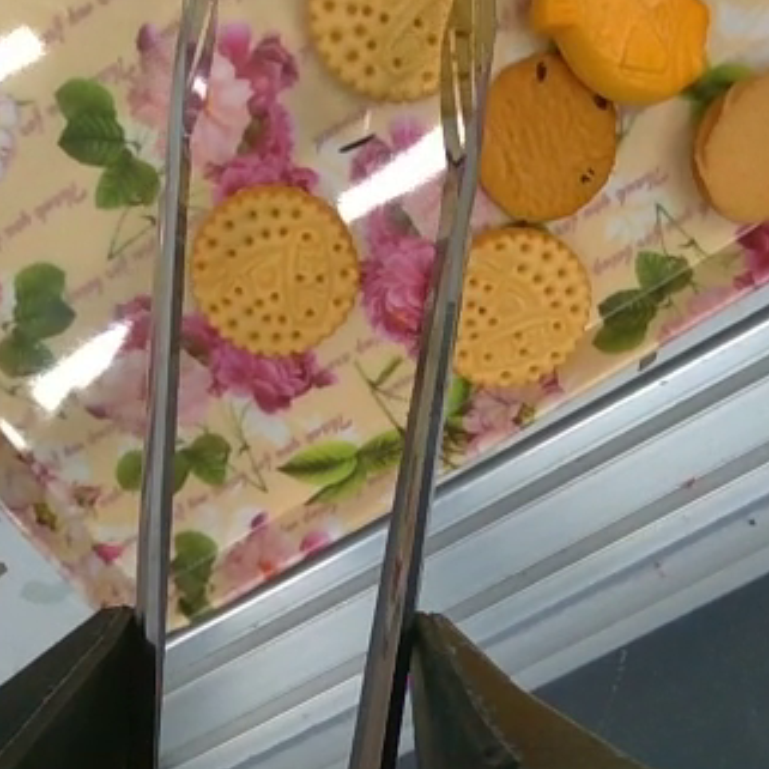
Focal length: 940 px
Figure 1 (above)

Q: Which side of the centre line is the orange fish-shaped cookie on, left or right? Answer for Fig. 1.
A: right
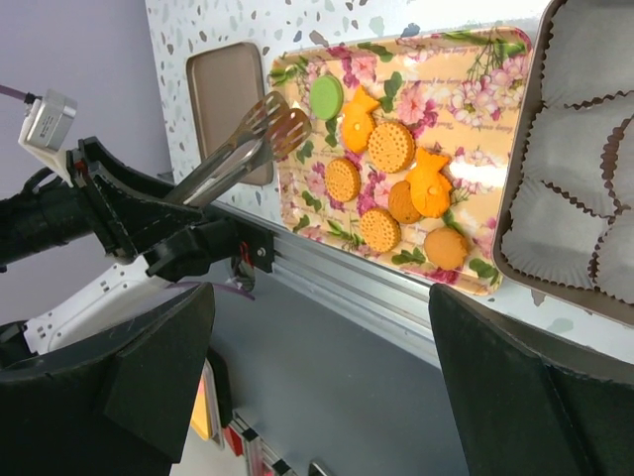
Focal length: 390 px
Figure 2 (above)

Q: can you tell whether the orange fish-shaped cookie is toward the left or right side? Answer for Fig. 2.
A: right
